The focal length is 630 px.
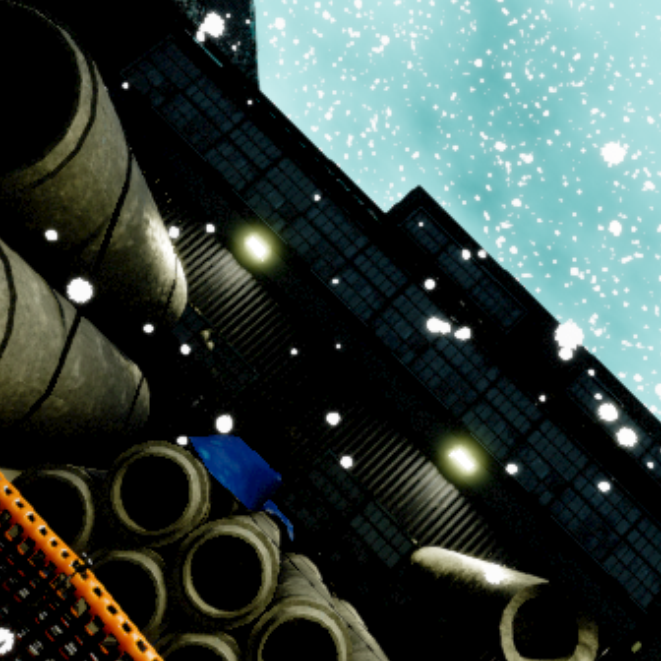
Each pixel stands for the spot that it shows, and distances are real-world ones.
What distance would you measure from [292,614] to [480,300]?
39.3ft

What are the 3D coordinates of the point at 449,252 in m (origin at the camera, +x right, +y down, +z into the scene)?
(3.13, -1.98, 16.89)

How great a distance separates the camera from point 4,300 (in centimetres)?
523

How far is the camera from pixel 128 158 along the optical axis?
22.7 ft

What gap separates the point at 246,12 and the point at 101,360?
24198mm

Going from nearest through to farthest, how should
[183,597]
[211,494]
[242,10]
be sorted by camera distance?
[183,597] → [211,494] → [242,10]

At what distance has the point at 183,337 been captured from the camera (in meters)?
12.7

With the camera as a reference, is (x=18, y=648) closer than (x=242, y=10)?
Yes

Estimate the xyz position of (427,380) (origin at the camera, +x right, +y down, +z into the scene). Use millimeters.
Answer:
(1975, 1070, 12833)

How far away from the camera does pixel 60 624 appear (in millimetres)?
3067

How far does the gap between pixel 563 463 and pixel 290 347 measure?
5.97 metres

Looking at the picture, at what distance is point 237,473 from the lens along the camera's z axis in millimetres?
7041

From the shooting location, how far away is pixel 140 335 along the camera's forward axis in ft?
33.3

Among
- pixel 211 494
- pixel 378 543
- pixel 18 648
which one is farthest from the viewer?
pixel 378 543

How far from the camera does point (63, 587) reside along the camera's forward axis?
308cm

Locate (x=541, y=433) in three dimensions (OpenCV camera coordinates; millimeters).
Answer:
(4269, 2135, 12717)

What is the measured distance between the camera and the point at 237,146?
13887mm

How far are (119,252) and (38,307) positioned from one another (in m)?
1.87

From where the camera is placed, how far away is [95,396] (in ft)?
25.0

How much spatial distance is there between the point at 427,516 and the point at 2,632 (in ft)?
32.3

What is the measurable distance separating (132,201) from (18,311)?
234 cm
